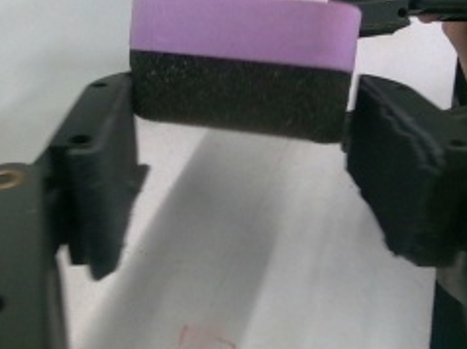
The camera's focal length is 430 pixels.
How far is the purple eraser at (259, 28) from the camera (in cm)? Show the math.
Real size ≈ 5.5 cm
Edges: (132, 15), (356, 38)
Size in pixels = √((356 − 132)² + (38 − 15)²) = 225 px
Depth = focal length × real size ÷ size in pixels = 430 × 5.5 ÷ 225 = 10.5 cm
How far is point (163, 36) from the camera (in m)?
0.104
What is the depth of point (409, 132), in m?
0.090
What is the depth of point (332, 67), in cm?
10.1
